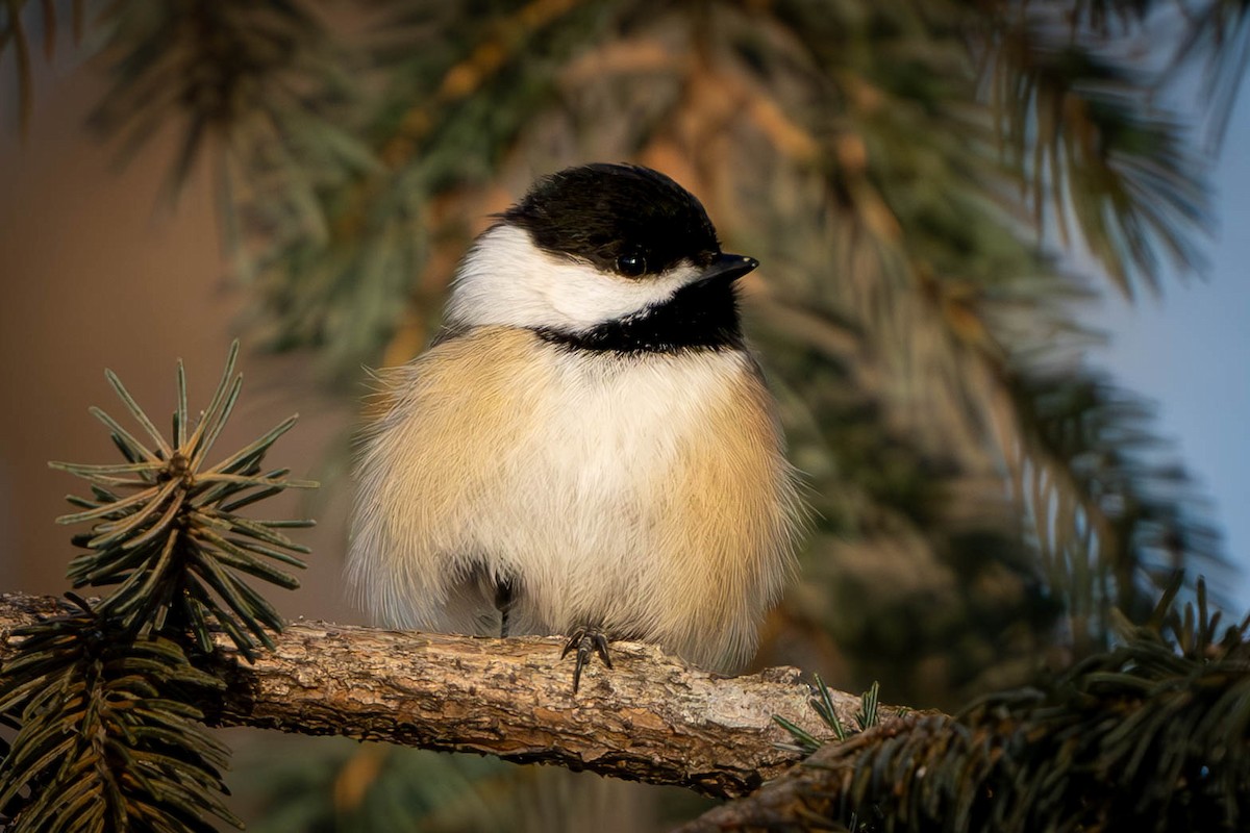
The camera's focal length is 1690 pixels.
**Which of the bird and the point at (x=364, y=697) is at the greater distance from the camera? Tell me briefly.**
The bird is deeper.

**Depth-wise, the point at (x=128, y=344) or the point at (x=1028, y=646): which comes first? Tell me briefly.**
The point at (x=1028, y=646) sits closer.

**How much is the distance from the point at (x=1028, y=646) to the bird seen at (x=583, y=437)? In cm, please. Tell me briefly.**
Best guess: 6.6 cm.

